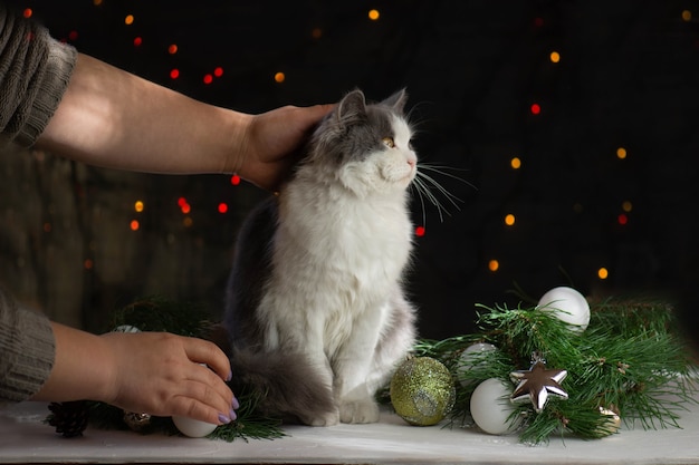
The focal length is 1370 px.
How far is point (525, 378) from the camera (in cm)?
146.3
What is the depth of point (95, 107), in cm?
154.0
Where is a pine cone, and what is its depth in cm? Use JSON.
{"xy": [69, 417], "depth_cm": 144.6}
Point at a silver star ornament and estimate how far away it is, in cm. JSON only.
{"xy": [538, 385], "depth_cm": 144.7}
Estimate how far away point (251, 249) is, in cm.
165.2
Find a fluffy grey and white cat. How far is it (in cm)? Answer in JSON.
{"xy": [328, 271], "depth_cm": 156.9}
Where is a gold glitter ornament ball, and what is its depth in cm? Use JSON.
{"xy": [422, 391], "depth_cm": 152.9}
